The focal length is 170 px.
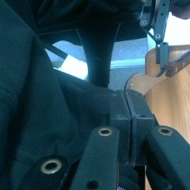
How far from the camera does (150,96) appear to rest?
262 millimetres

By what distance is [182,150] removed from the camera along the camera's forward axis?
0.058m

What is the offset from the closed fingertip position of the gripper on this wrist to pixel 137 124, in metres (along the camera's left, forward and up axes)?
(-0.001, -0.033, -0.007)

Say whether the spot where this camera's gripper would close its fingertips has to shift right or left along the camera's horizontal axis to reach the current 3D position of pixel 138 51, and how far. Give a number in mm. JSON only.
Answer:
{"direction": "right", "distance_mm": 403}

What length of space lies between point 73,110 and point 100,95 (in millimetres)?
50

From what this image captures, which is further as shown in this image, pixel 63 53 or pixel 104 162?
pixel 63 53

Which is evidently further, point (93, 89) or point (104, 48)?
point (104, 48)

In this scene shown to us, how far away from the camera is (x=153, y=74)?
0.956ft

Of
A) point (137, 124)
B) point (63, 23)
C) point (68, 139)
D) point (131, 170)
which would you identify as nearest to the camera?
point (137, 124)

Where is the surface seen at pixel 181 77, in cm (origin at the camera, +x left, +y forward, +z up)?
(-14.3, 27.2, 2.9)

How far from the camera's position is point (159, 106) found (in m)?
0.245

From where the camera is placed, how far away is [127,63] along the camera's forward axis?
5.115 feet

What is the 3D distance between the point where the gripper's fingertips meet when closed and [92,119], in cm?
14.6

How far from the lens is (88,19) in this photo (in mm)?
392

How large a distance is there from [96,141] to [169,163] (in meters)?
0.027

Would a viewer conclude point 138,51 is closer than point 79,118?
No

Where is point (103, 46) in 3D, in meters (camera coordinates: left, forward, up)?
(-0.023, 0.444, 0.126)

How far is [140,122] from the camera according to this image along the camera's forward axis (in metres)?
0.078

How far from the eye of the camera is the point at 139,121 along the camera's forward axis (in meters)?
0.078

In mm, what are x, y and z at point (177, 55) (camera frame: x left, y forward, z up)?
(-157, 313, 76)

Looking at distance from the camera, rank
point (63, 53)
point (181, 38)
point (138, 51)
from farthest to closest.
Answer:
point (63, 53)
point (138, 51)
point (181, 38)

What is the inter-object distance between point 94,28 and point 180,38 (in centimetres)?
19.4

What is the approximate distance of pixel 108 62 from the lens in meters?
0.493

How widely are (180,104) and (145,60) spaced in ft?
0.383

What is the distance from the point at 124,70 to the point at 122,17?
3.868 ft

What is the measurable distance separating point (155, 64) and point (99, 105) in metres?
0.136

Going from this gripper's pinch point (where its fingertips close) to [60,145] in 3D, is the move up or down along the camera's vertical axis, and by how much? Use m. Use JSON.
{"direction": "down", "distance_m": 0.062}
